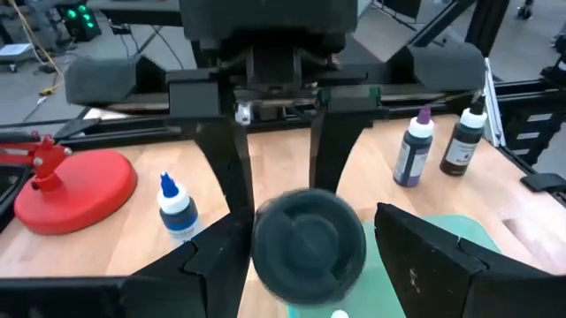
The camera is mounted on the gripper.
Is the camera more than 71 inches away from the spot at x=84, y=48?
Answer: yes
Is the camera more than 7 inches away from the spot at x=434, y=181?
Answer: yes
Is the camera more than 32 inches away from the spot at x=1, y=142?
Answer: no
